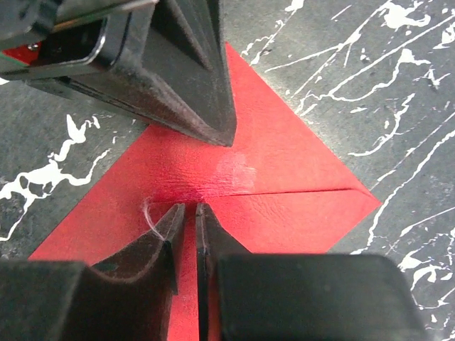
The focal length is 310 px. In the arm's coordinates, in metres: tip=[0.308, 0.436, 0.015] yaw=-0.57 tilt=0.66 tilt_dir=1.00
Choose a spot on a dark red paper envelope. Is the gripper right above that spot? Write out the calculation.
Dark red paper envelope: at (286, 195)
Where the gripper would land: (187, 207)
Gap right in the picture ≈ 0.049 m
Gap up in the picture ≈ 0.005 m
Picture right, in the arm's axes = (cos(yaw), sin(yaw)) = (cos(-0.57), sin(-0.57)) = (0.842, -0.540)
Picture up, in the arm's axes = (-sin(yaw), cos(yaw)) = (0.540, 0.842)
Move = gap right * picture right + gap up * picture up = 0.049 * (0.842, -0.540) + 0.005 * (0.540, 0.842) = (0.044, -0.022) m
Goal = tip + move = (0.308, 0.436) + (0.044, -0.022) = (0.352, 0.414) m
Length of the move = sqrt(0.044^2 + (-0.022)^2) = 0.049 m
Lined up (within 0.02 m)? 0.049 >= 0.02, so no
